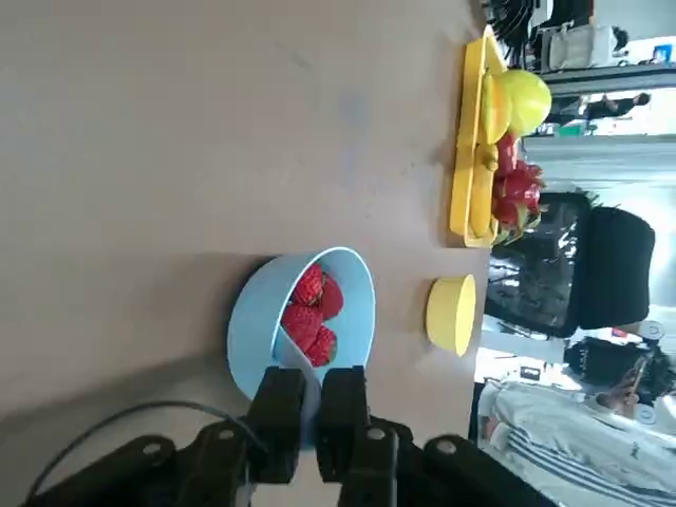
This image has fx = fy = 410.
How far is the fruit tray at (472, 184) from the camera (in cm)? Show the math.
Real span ~ 32.2 cm
Edges: (472, 246), (484, 30)
Span in the image = sqrt((484 - 472)**2 + (246 - 30)**2) = 216 px
Distance from the camera = focal length * real span / span in the image = 410 * 32.2 / 216 = 61.1 cm
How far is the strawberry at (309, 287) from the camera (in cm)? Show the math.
Real span ~ 2.7 cm
Edges: (301, 303), (320, 268)
Span in the image = sqrt((320 - 301)**2 + (303 - 268)**2) = 40 px
Distance from the camera = focal length * real span / span in the image = 410 * 2.7 / 40 = 27.7 cm
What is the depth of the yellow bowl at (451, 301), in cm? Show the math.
Real span ~ 10.0 cm
Edges: (445, 349), (454, 278)
Span in the image = sqrt((454 - 445)**2 + (349 - 278)**2) = 72 px
Distance from the camera = focal length * real span / span in the image = 410 * 10.0 / 72 = 56.9 cm
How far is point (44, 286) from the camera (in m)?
0.159
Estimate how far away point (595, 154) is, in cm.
590.6
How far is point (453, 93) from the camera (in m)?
0.585
